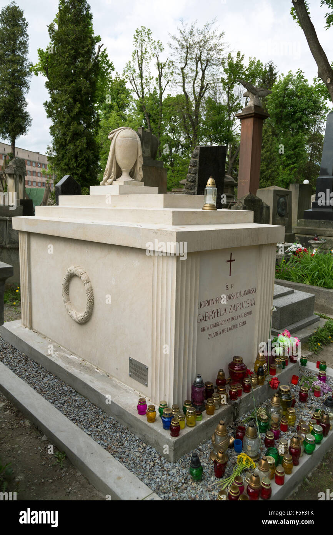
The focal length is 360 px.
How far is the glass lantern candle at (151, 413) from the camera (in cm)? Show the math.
Edge pixels: (151, 404), (151, 422)
True span ~ 15.4 cm
Apparent span = 422 - 404 = 18 px
Depth = focal length * true span / apparent span = 360 * 15.4 / 18 = 308.0 cm
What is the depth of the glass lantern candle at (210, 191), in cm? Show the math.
Edge pixels: (210, 177), (209, 210)
True span ~ 34.2 cm
Apparent span = sqrt((210 - 209)**2 + (210 - 177)**2) = 33 px
Depth = focal length * true span / apparent span = 360 * 34.2 / 33 = 373.1 cm
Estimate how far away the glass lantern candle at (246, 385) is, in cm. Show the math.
Edge pixels: (245, 377), (247, 393)
True span ~ 15.8 cm
Apparent span = sqrt((247 - 245)**2 + (393 - 377)**2) = 16 px
Depth = focal length * true span / apparent span = 360 * 15.8 / 16 = 355.5 cm
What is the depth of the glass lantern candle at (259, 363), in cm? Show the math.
Edge pixels: (259, 352), (266, 374)
True span ~ 24.8 cm
Apparent span = sqrt((266 - 259)**2 + (374 - 352)**2) = 23 px
Depth = focal length * true span / apparent span = 360 * 24.8 / 23 = 388.2 cm
